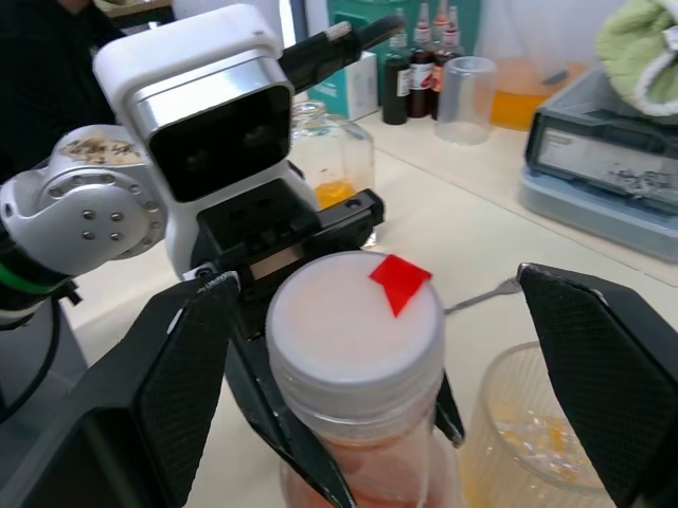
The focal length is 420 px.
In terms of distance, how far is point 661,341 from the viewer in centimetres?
6.3

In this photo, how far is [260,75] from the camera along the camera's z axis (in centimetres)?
10.4

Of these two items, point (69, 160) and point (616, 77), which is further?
point (616, 77)

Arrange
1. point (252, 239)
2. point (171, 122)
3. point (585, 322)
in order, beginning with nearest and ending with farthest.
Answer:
1. point (585, 322)
2. point (171, 122)
3. point (252, 239)

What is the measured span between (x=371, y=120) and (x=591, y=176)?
0.316 metres

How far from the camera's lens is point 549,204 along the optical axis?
15.79 inches

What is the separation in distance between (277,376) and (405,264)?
39mm

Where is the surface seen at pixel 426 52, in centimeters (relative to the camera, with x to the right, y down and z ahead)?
(11.6, -26.4, 55.7)

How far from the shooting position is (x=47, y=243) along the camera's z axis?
18.1cm

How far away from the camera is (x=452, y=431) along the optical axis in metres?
0.143

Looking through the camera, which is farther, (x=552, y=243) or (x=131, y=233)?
(x=552, y=243)

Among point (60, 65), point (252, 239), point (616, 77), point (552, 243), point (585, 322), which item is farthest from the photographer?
point (60, 65)

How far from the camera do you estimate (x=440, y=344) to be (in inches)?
3.50

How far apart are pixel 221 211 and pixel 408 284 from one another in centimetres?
7.1

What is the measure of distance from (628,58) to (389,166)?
25.4cm

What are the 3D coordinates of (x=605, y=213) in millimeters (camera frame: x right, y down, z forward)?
(235, -31, 365)

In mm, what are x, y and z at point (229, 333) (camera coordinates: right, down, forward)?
(-23, 18, 87)

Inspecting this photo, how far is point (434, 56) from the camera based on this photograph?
1.820 feet

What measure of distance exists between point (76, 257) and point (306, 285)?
0.146m

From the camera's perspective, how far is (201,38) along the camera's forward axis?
103 mm

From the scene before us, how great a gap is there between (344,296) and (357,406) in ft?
0.079

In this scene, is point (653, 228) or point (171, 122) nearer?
point (171, 122)

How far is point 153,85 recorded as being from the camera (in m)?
0.098
